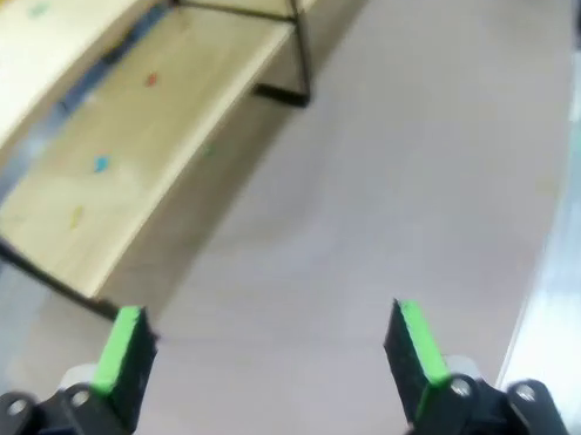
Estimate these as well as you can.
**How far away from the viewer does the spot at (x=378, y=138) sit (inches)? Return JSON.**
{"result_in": 23.7}

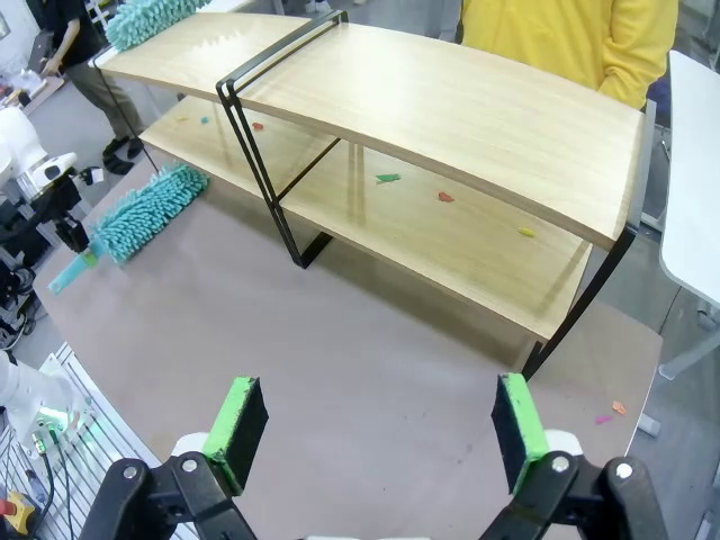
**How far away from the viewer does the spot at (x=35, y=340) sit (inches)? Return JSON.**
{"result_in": 56.9}

